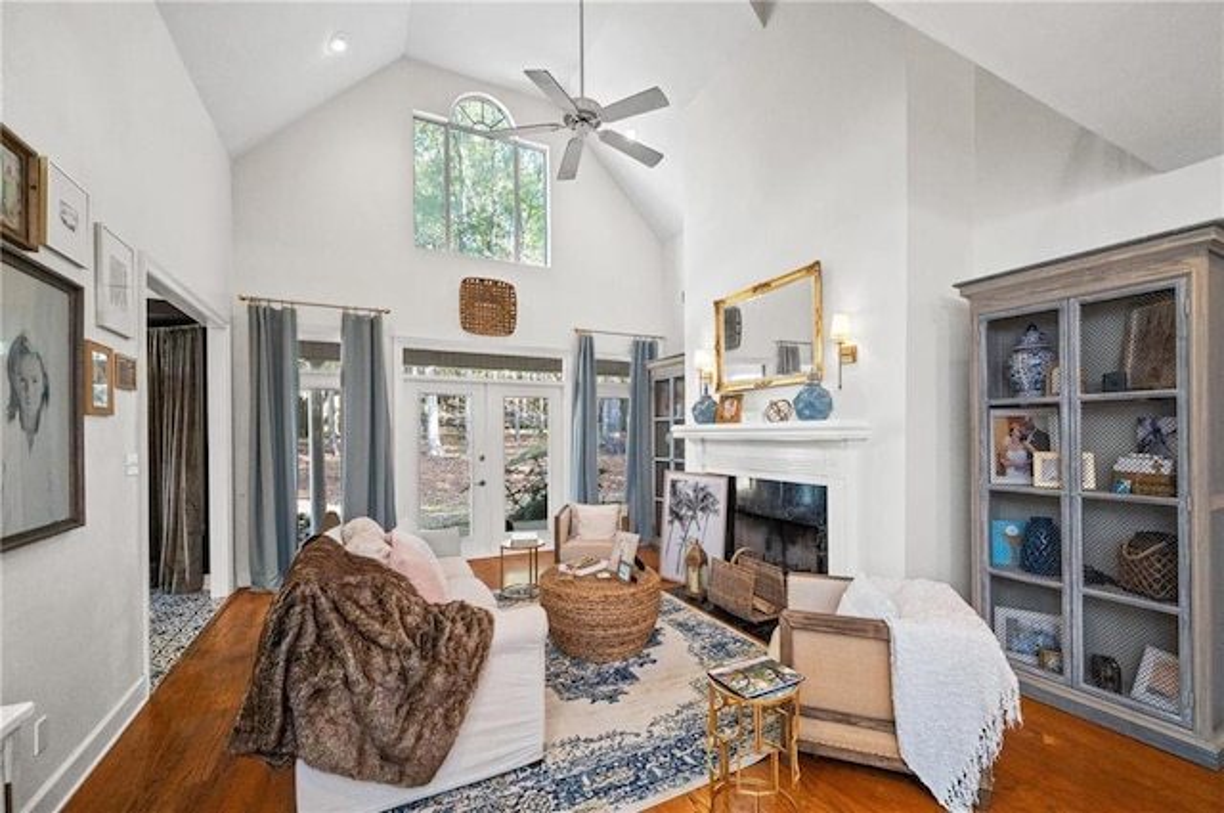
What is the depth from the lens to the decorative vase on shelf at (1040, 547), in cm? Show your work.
Edges: (1040, 516), (1040, 576)
Physical size across the view: about 30.5 cm
Size in the image = 576 - 516 = 60 px
Focal length: about 530 px
Distance = focal length * physical size / size in the image = 530 * 30.5 / 60 = 269.4 cm
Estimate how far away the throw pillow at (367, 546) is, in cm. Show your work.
Edges: (345, 541), (389, 554)
Physical size across the view: about 22.3 cm
Size in the image = sqrt((389 - 345)^2 + (554 - 541)^2) = 46 px
Distance = focal length * physical size / size in the image = 530 * 22.3 / 46 = 256.9 cm
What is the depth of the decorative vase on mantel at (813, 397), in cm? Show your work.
Edges: (792, 401), (833, 401)
Physical size across the view: about 26.7 cm
Size in the image = 833 - 792 = 41 px
Distance = focal length * physical size / size in the image = 530 * 26.7 / 41 = 345.1 cm
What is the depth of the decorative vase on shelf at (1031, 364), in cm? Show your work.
Edges: (1030, 323), (1030, 395)
Physical size across the view: about 37.1 cm
Size in the image = 395 - 323 = 72 px
Distance = focal length * physical size / size in the image = 530 * 37.1 / 72 = 273.1 cm
